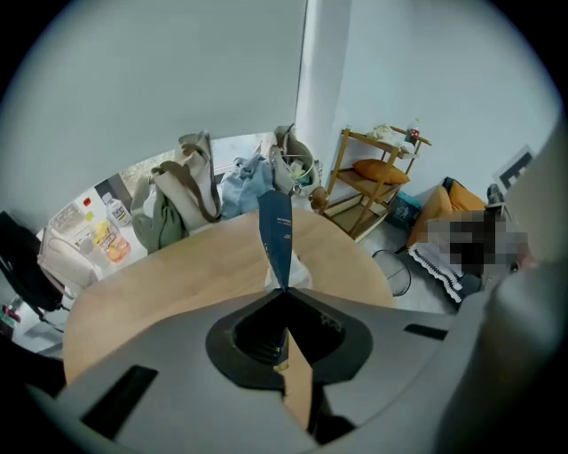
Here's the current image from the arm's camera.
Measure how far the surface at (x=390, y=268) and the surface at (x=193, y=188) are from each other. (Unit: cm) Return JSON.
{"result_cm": 92.2}
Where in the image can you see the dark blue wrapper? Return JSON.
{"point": [276, 231]}
